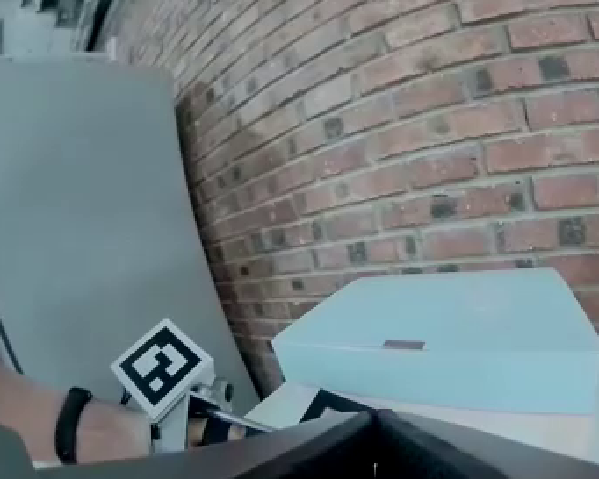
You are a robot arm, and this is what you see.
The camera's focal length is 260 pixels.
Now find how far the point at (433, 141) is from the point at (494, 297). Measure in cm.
approximately 26.1 cm
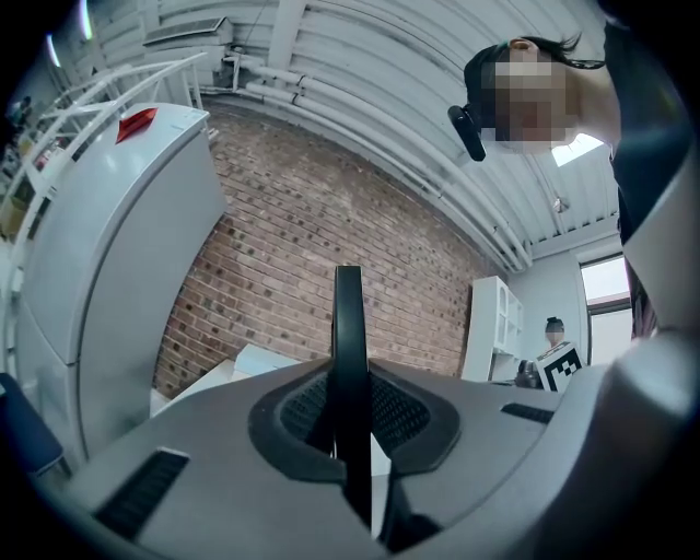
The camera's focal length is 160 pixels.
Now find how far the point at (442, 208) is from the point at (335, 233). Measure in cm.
approximately 136.1 cm
